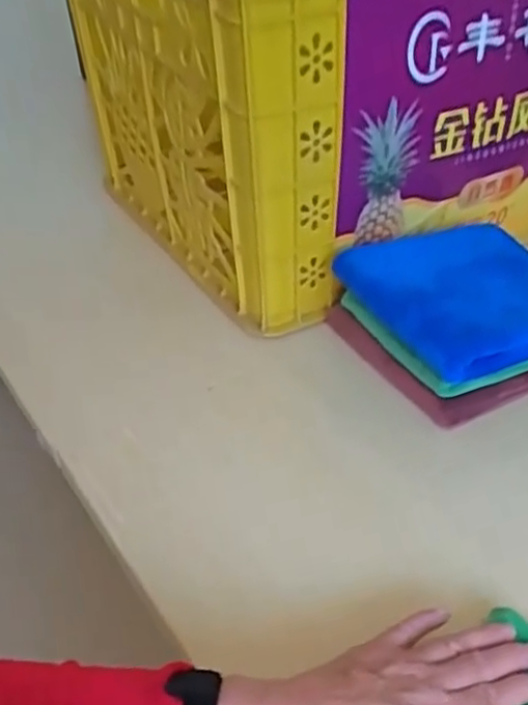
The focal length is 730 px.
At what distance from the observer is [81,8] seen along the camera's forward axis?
861 millimetres

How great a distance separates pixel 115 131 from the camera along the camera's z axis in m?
0.908

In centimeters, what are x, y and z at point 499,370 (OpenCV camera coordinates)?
(18.9, 1.5, 57.7)

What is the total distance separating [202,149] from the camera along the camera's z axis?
2.267 feet

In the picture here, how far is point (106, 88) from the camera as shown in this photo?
0.873 meters

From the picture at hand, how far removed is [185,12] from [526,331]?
1.239 feet

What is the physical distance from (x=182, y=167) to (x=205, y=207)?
58mm

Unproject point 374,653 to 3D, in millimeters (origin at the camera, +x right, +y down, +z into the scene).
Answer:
(62, 168, 384)

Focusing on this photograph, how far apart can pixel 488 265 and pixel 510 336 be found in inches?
4.11

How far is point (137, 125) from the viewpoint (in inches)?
33.13

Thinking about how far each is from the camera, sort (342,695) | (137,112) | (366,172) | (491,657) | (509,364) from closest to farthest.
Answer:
1. (342,695)
2. (491,657)
3. (509,364)
4. (366,172)
5. (137,112)

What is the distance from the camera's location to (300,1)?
57.6 centimetres

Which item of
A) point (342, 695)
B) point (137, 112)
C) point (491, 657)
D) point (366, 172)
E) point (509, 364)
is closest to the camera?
point (342, 695)

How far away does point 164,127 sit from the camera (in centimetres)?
76.4

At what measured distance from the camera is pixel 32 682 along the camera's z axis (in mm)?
352

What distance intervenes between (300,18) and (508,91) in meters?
0.251

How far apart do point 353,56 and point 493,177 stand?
232 mm

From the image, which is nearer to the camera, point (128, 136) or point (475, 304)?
point (475, 304)

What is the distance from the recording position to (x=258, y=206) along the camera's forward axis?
659 millimetres

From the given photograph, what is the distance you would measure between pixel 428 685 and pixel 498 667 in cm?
5.1

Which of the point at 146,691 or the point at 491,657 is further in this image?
the point at 491,657

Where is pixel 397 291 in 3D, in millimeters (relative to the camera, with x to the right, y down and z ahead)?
(112, -48, 614)
